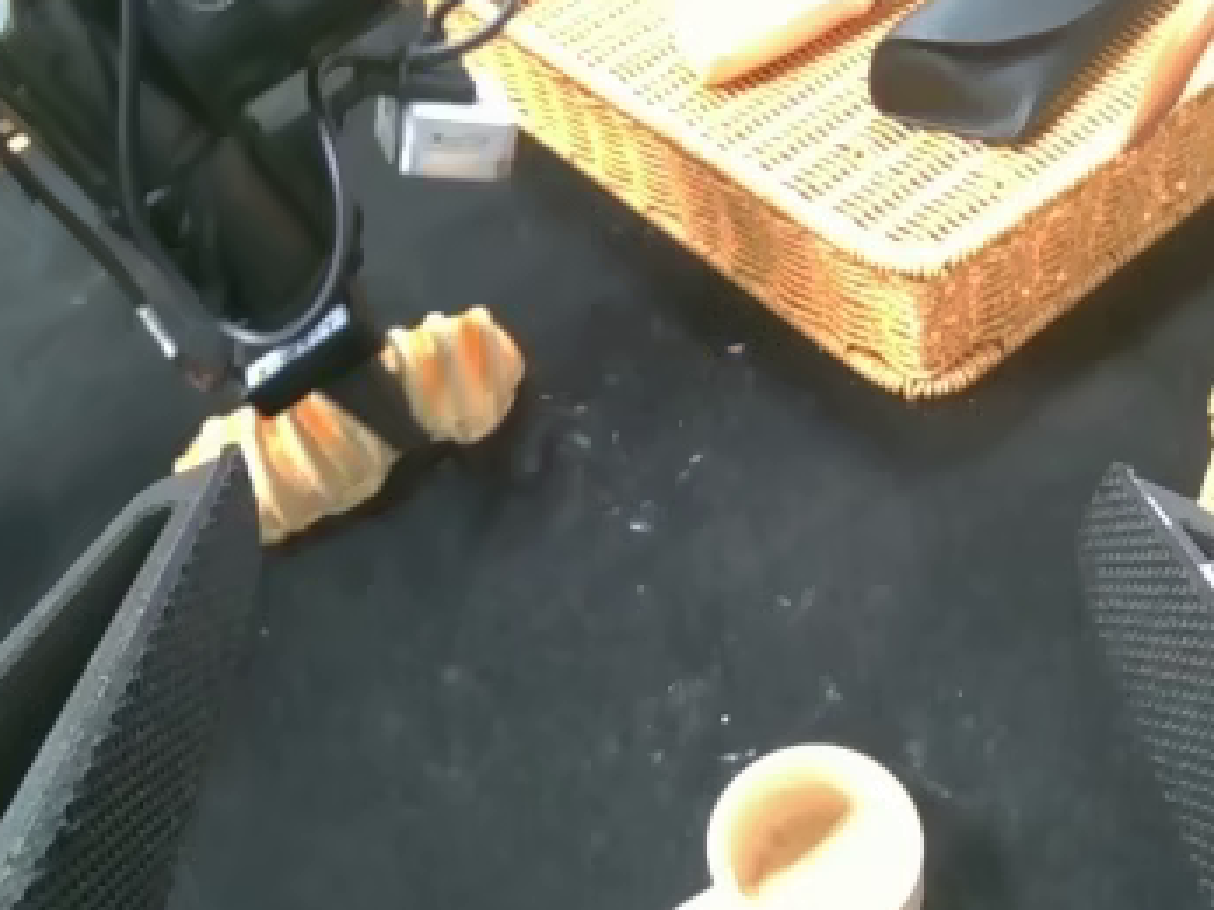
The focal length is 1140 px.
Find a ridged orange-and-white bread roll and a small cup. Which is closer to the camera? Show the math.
Ridged orange-and-white bread roll: at (316, 456), depth ≈ 44.3 cm
Small cup: at (781, 873), depth ≈ 33.0 cm
Comparison: 33.0 < 44.3
Closer to the camera: small cup
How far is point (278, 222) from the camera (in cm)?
37.2
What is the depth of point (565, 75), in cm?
49.6
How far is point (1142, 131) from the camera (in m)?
0.369
